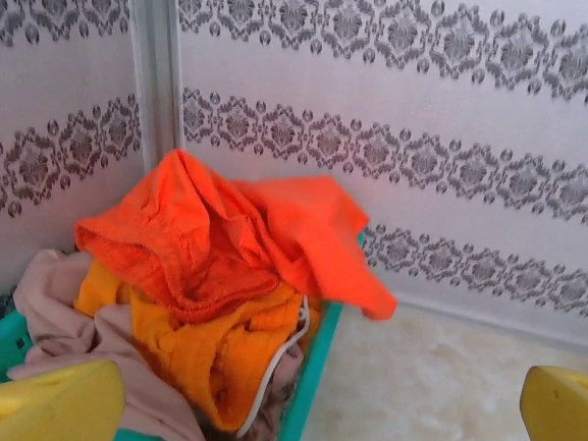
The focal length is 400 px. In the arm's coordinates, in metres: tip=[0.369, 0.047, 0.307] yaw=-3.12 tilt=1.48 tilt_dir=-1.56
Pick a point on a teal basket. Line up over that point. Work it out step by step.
Teal basket: pixel (305, 407)
Where the gripper would land: below the picture
Gap right in the picture ≈ 0.018 m
Gap up in the picture ≈ 0.131 m
Picture right, in the arm's axes = (cos(yaw), sin(yaw)) = (cos(-3.12), sin(-3.12)) = (-1.000, -0.022)
Picture up, in the arm's axes = (-sin(yaw), cos(yaw)) = (0.022, -1.000)
Move = gap right × picture right + gap up × picture up = 0.018 × (-1.000, -0.022) + 0.131 × (0.022, -1.000) = (-0.015, -0.131) m
Target = tip + move = (0.369, 0.047) + (-0.015, -0.131) = (0.354, -0.084) m
Length of the move = √((-0.015)² + (-0.131)²) = 0.132 m
Lined up to begin with (within 0.02 m)? 0.132 ≥ 0.02, so no
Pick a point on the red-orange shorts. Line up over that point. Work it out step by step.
Red-orange shorts: pixel (204, 234)
Where the gripper would land: below the picture
Gap right in the picture ≈ -0.096 m
Gap up in the picture ≈ 0.277 m
Picture right, in the arm's axes = (cos(yaw), sin(yaw)) = (cos(-3.12), sin(-3.12)) = (-1.000, -0.022)
Picture up, in the arm's axes = (-sin(yaw), cos(yaw)) = (0.022, -1.000)
Move = gap right × picture right + gap up × picture up = -0.096 × (-1.000, -0.022) + 0.277 × (0.022, -1.000) = (0.102, -0.275) m
Target = tip + move = (0.369, 0.047) + (0.102, -0.275) = (0.471, -0.228) m
Length of the move = √(0.102² + (-0.275)²) = 0.293 m
Lined up to begin with (within 0.02 m)? 0.293 ≥ 0.02, so no
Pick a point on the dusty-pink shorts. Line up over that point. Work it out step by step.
Dusty-pink shorts: pixel (61, 315)
Where the gripper would land: below the picture
Gap right in the picture ≈ -0.195 m
Gap up in the picture ≈ 0.190 m
Picture right, in the arm's axes = (cos(yaw), sin(yaw)) = (cos(-3.12), sin(-3.12)) = (-1.000, -0.022)
Picture up, in the arm's axes = (-sin(yaw), cos(yaw)) = (0.022, -1.000)
Move = gap right × picture right + gap up × picture up = -0.195 × (-1.000, -0.022) + 0.190 × (0.022, -1.000) = (0.199, -0.186) m
Target = tip + move = (0.369, 0.047) + (0.199, -0.186) = (0.568, -0.139) m
Length of the move = √(0.199² + (-0.186)²) = 0.272 m
Lined up to begin with (within 0.02 m)? 0.272 ≥ 0.02, so no
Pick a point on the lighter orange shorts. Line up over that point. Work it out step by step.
Lighter orange shorts: pixel (219, 346)
Where the gripper would land: below the picture
Gap right in the picture ≈ -0.055 m
Gap up in the picture ≈ 0.168 m
Picture right, in the arm's axes = (cos(yaw), sin(yaw)) = (cos(-3.12), sin(-3.12)) = (-1.000, -0.022)
Picture up, in the arm's axes = (-sin(yaw), cos(yaw)) = (0.022, -1.000)
Move = gap right × picture right + gap up × picture up = -0.055 × (-1.000, -0.022) + 0.168 × (0.022, -1.000) = (0.059, -0.167) m
Target = tip + move = (0.369, 0.047) + (0.059, -0.167) = (0.428, -0.120) m
Length of the move = √(0.059² + (-0.167)²) = 0.177 m
Lined up to begin with (within 0.02 m)? 0.177 ≥ 0.02, so no
